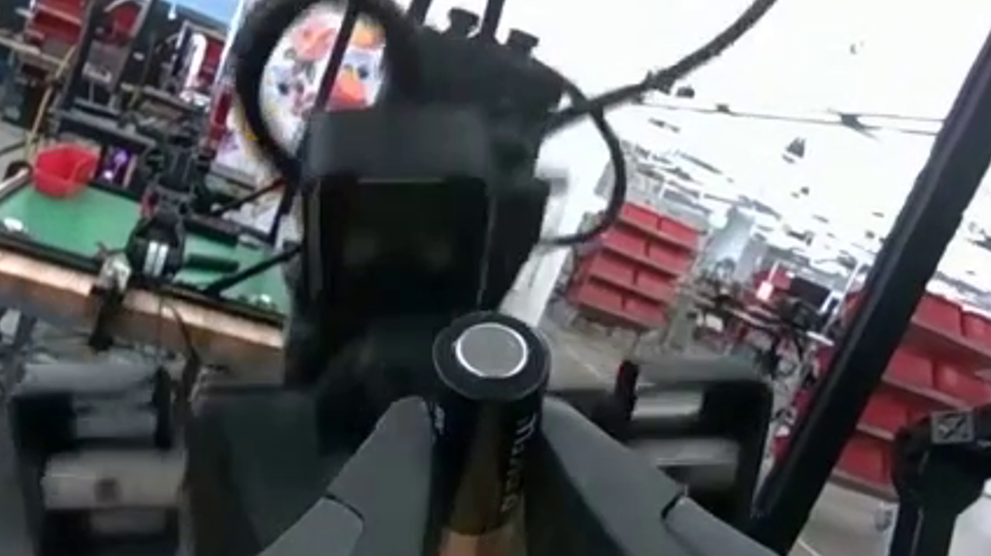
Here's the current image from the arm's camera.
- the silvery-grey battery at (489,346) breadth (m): 0.012
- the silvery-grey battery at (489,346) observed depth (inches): 3.6
